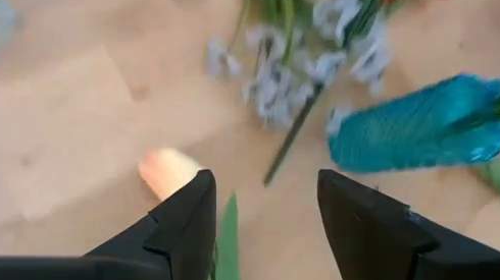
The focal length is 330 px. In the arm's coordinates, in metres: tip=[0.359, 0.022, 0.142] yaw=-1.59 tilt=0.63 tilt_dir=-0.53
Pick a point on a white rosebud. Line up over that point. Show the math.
White rosebud: at (167, 170)
Spot straight below the gripper: (180, 191)
Gap right in the picture ~ -0.012 m
Gap up in the picture ~ 0.015 m
Picture right, in the arm's axes = (cos(yaw), sin(yaw)) = (cos(-1.59), sin(-1.59)) = (-0.019, -1.000)
Picture up, in the arm's axes = (-sin(yaw), cos(yaw)) = (1.000, -0.019)
Move = gap right * picture right + gap up * picture up = -0.012 * (-0.019, -1.000) + 0.015 * (1.000, -0.019) = (0.015, 0.012) m
Goal = tip + move = (0.359, 0.022) + (0.015, 0.012) = (0.374, 0.034) m
Length of the move = sqrt(0.015**2 + 0.012**2) = 0.019 m
Already lined up (within 0.02 m)? 0.019 < 0.02, so yes
